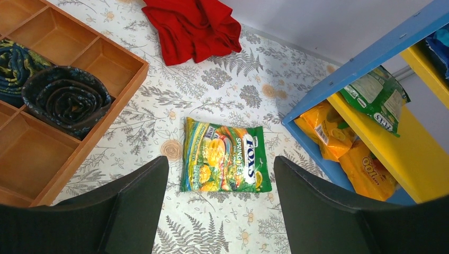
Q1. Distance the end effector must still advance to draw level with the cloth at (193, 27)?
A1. around 39.6 cm

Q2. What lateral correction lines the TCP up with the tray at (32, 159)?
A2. left by 26.5 cm

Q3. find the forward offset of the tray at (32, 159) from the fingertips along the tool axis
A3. around 8.6 cm

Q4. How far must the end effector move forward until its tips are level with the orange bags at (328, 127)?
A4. around 24.4 cm

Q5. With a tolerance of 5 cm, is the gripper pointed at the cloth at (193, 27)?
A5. no

